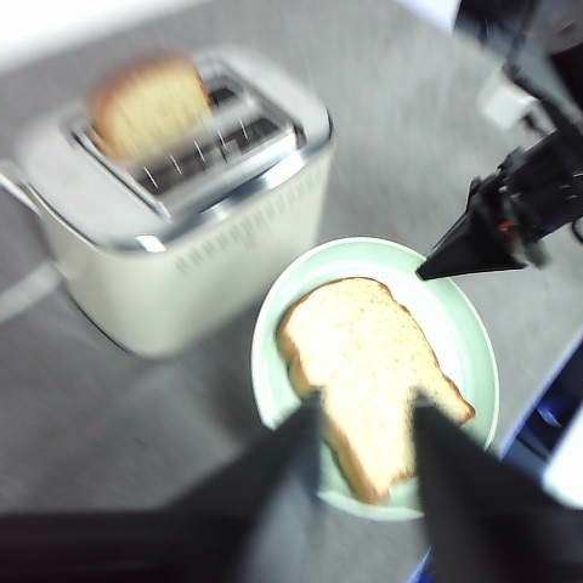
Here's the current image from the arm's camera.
The length of the bread near column 154, row 100 is about 0.096 m.
The estimated distance from the bread near column 154, row 100 to the toaster near column 170, row 242 is 0.124 m.
